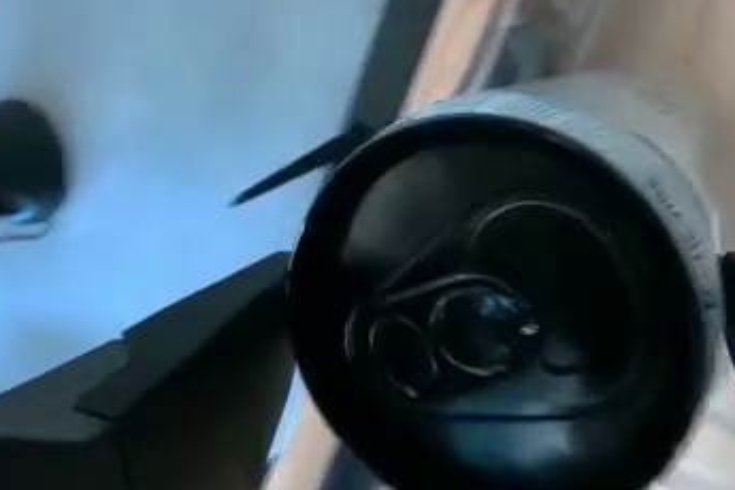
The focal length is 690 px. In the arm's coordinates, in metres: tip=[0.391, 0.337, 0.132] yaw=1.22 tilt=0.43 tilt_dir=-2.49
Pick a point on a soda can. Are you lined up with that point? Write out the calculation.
Soda can: pixel (497, 335)
Going straight down, the gripper lands at: (522, 286)
Offset right in the picture ≈ 0.004 m
Offset up in the picture ≈ 0.001 m
Picture right, in the arm's axes = (cos(yaw), sin(yaw)) = (cos(1.22), sin(1.22)) = (0.344, 0.939)
Picture up, in the arm's axes = (-sin(yaw), cos(yaw)) = (-0.939, 0.344)
Move = offset right · picture right + offset up · picture up = 0.004 · (0.344, 0.939) + 0.001 · (-0.939, 0.344) = (0.000, 0.004) m
New position = tip + move = (0.391, 0.337) + (0.000, 0.004) = (0.391, 0.341) m
Distance to move = √(0.000² + 0.004²) = 0.004 m
Lined up (within 0.02 m)? 0.004 < 0.02, so yes
